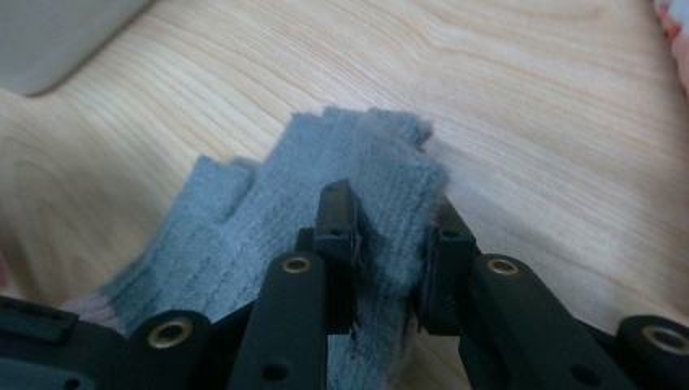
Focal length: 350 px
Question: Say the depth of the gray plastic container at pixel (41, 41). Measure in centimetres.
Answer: approx. 20.1 centimetres

